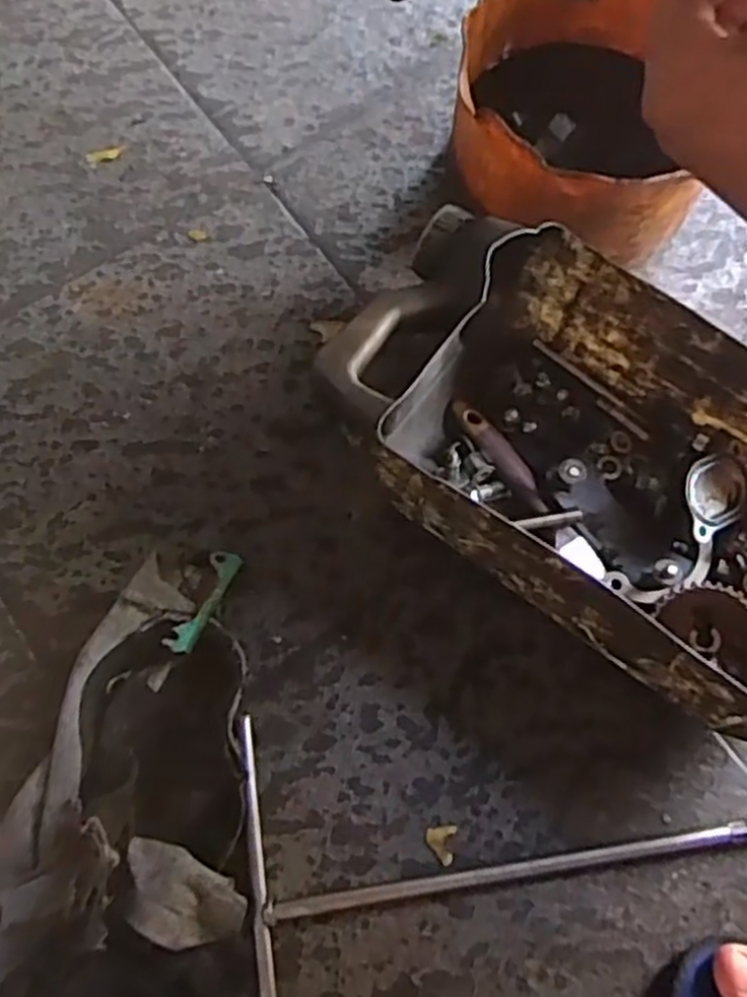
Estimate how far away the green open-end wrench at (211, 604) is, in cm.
46.1
